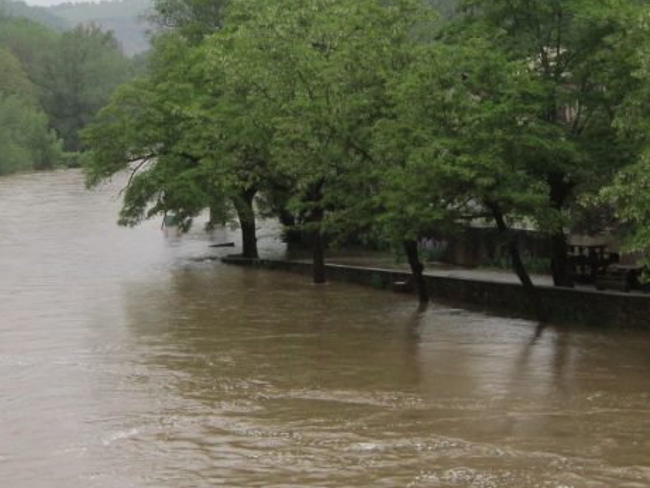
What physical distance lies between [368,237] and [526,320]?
33.8 feet

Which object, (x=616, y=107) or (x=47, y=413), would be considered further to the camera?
(x=616, y=107)

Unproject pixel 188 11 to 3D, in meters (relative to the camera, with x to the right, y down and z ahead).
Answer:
(-7.94, -13.45, 70.33)

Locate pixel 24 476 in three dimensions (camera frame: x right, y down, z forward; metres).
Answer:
(-4.20, 3.24, 17.28)

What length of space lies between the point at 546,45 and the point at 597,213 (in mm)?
6915

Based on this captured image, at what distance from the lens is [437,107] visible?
3175 centimetres

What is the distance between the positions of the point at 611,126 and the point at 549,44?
3.15 m

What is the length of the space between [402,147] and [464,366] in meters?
9.16

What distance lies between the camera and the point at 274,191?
153ft

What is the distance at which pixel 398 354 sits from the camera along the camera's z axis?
27644 millimetres

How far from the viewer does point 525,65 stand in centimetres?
3034

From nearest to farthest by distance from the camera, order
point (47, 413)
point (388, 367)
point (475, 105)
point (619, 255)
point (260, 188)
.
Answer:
point (47, 413)
point (388, 367)
point (475, 105)
point (619, 255)
point (260, 188)

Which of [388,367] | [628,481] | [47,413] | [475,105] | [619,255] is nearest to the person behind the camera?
[628,481]

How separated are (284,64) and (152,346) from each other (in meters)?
13.9

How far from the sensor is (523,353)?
28.1 m

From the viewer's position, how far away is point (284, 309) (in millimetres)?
35778

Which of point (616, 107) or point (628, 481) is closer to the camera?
point (628, 481)

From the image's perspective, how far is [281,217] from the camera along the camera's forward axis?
164ft

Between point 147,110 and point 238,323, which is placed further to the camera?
point 147,110

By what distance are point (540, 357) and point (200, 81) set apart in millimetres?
25575

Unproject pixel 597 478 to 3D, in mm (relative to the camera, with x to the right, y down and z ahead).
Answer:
(3694, 3178, 16937)

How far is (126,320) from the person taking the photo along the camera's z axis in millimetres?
32676

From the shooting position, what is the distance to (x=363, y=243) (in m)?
51.7
